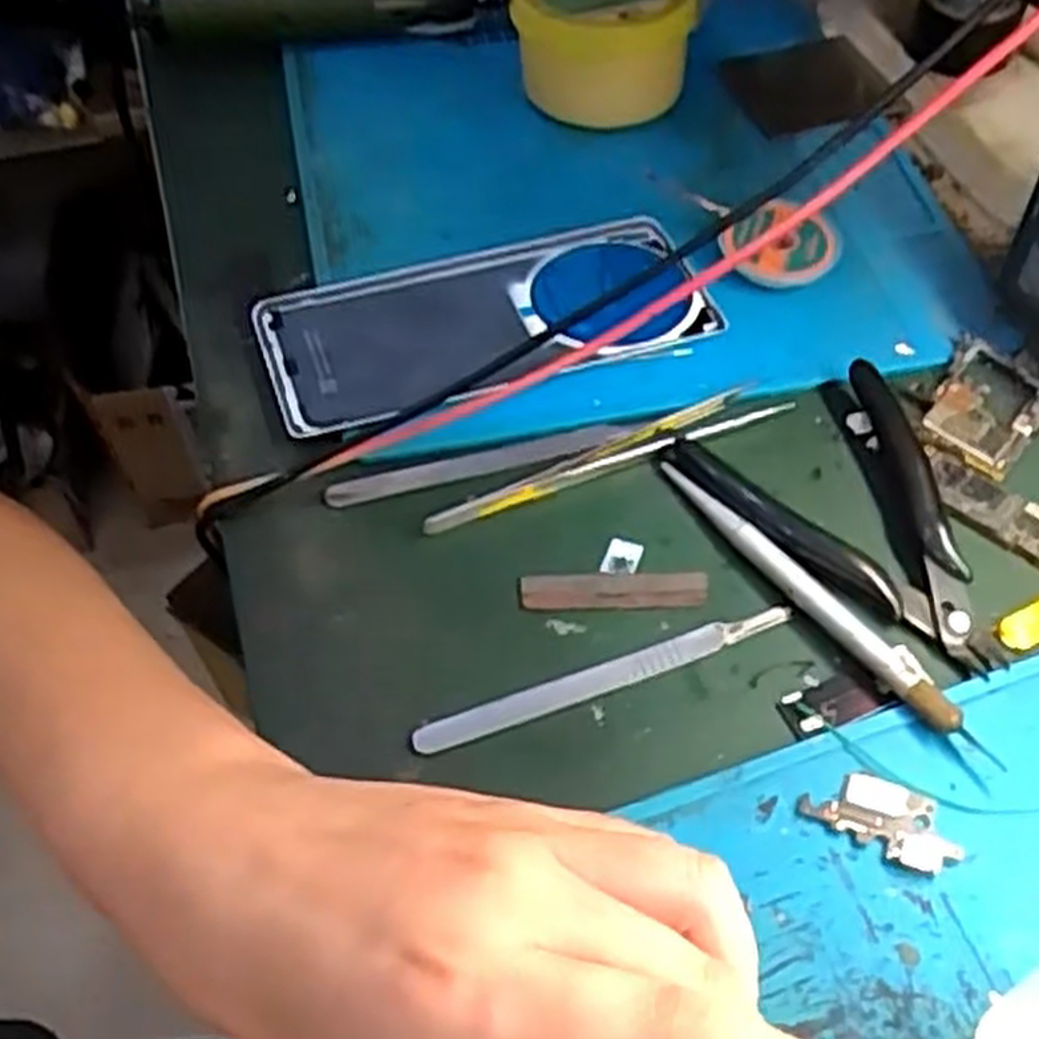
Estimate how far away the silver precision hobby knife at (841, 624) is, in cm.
32.3
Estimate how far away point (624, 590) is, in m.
0.327
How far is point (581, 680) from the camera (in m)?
0.309
